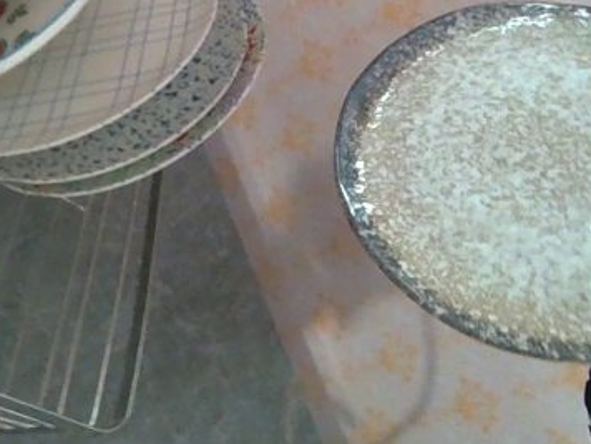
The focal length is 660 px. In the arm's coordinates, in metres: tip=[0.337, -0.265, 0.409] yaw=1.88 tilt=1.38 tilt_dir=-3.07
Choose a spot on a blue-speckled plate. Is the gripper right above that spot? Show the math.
Blue-speckled plate: at (190, 97)
Where the gripper would land: left of the image
Error right in the image ~ 0.121 m
Error up in the image ~ 0.302 m
Image right, in the arm's axes = (cos(yaw), sin(yaw)) = (cos(1.88), sin(1.88)) = (-0.304, 0.953)
Image up, in the arm's axes = (-sin(yaw), cos(yaw)) = (-0.953, -0.304)
Move = error right * image right + error up * image up = 0.121 * (-0.304, 0.953) + 0.302 * (-0.953, -0.304) = (-0.325, 0.024) m
New position = tip + move = (0.337, -0.265) + (-0.325, 0.024) = (0.012, -0.241) m
Distance to move = sqrt((-0.325)**2 + 0.024**2) = 0.326 m
Lined up (within 0.02 m)? 0.326 >= 0.02, so no
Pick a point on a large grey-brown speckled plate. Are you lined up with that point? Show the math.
Large grey-brown speckled plate: at (532, 152)
Where the gripper would land: left of the image
Error right in the image ~ 0.283 m
Error up in the image ~ 0.266 m
Image right, in the arm's axes = (cos(yaw), sin(yaw)) = (cos(1.88), sin(1.88)) = (-0.304, 0.953)
Image up, in the arm's axes = (-sin(yaw), cos(yaw)) = (-0.953, -0.304)
Move = error right * image right + error up * image up = 0.283 * (-0.304, 0.953) + 0.266 * (-0.953, -0.304) = (-0.340, 0.189) m
New position = tip + move = (0.337, -0.265) + (-0.340, 0.189) = (-0.003, -0.076) m
Distance to move = sqrt((-0.340)**2 + 0.189**2) = 0.389 m
Lined up (within 0.02 m)? 0.389 >= 0.02, so no
